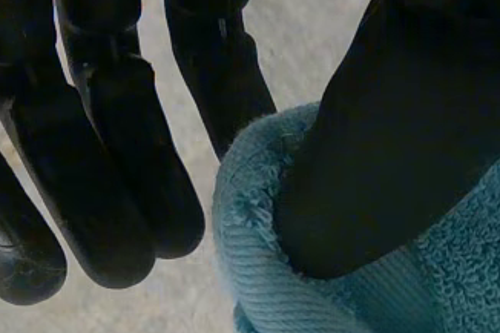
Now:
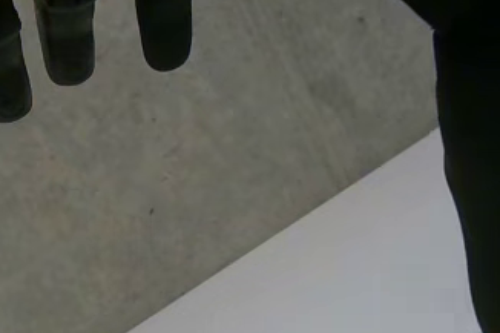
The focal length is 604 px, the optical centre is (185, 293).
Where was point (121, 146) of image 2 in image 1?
[207, 263]
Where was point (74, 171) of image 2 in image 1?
[168, 299]
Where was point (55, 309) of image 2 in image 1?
out of view
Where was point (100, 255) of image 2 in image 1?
out of view
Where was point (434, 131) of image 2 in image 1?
out of view
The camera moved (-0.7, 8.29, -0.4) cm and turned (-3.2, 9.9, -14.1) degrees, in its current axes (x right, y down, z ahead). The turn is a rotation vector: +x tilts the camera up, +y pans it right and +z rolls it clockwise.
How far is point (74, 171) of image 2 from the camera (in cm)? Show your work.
Match in image 1: (168, 299)
Lens distortion: small
Corrected for the turn = (168, 299) rotated by (3.2, -9.9, 14.1) degrees = (66, 248)
Disparity in y = 248 - 171 = 77 px
Pixels from centre = 248 - 293 = -45 px
Depth = (focal length * move down - pixels from centre * move ahead) / disparity = (604 * 8.29 - (-45) * (-0.4)) / 77 = (5007.16 - 18) / 77 = 4989.16 / 77 = 64.8 cm
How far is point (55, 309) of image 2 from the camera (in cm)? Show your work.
Match in image 1: out of view, so can't triangulate
Estimated depth ≈ 66.7 cm
